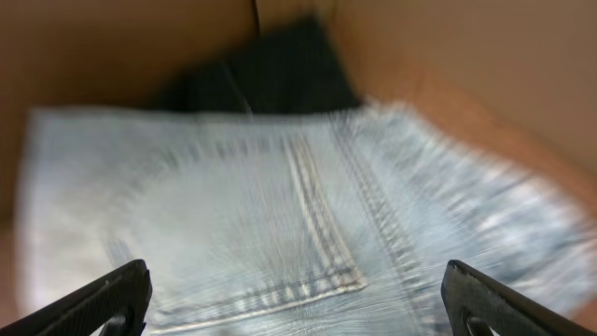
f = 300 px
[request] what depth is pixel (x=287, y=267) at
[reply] approximately 23.2 cm
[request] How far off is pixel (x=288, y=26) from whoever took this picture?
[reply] approximately 34.9 cm
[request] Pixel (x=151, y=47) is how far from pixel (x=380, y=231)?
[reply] approximately 27.8 cm
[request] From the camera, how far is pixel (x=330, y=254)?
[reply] approximately 23.6 cm
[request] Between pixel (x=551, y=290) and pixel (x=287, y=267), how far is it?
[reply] approximately 19.6 cm
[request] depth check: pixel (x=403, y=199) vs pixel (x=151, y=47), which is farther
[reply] pixel (x=151, y=47)
